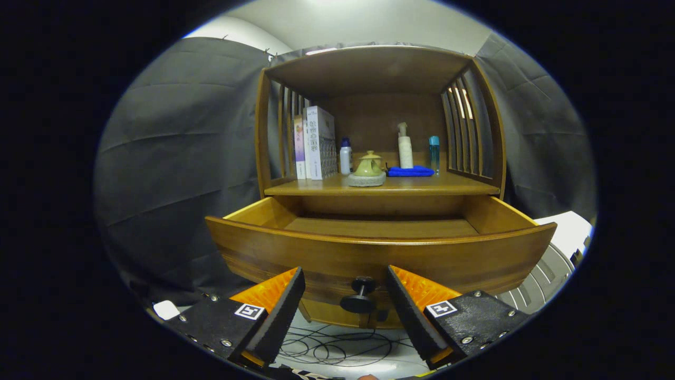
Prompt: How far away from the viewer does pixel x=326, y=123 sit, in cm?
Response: 50.2 cm

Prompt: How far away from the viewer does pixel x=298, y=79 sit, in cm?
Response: 40.1 cm

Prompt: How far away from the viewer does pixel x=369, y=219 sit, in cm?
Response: 45.8 cm

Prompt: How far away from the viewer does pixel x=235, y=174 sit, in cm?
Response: 82.0 cm

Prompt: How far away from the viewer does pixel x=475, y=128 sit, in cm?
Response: 30.6 cm

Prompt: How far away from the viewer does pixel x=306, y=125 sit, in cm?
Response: 47.7 cm

